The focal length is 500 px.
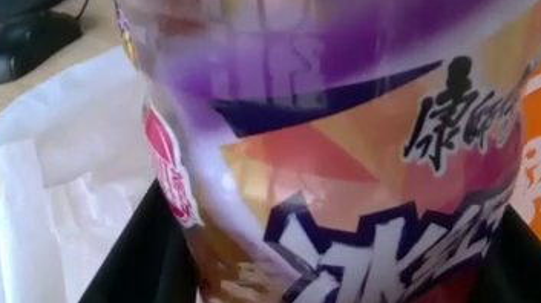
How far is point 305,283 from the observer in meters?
0.073

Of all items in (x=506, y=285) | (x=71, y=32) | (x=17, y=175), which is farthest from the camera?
(x=71, y=32)

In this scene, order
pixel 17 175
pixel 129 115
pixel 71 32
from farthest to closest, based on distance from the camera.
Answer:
pixel 71 32 → pixel 129 115 → pixel 17 175

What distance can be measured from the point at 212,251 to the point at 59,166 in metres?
0.117

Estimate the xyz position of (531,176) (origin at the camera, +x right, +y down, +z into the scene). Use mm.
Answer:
(74, 7, 141)

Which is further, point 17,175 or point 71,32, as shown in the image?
point 71,32

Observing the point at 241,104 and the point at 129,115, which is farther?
the point at 129,115

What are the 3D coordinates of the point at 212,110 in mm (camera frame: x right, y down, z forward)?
(-7, -5, 63)

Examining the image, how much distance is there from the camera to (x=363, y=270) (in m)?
0.071

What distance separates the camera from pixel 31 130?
0.171m

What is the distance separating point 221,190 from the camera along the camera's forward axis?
0.228ft

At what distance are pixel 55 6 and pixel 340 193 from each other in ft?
1.564

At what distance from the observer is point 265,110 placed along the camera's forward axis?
6.0cm

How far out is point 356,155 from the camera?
6.1 centimetres

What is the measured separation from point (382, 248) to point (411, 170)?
13 mm

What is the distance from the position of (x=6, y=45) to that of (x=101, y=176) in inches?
9.89

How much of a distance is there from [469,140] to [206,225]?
39 mm

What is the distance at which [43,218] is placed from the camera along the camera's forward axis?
0.161 m

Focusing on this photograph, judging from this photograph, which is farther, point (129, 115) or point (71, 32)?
point (71, 32)

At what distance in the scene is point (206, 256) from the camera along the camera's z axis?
0.082 metres

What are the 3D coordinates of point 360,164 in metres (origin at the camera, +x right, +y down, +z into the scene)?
(0.011, 0.002, 0.062)

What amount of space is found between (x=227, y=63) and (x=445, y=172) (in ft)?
0.102

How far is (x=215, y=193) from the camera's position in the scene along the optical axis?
7.0cm
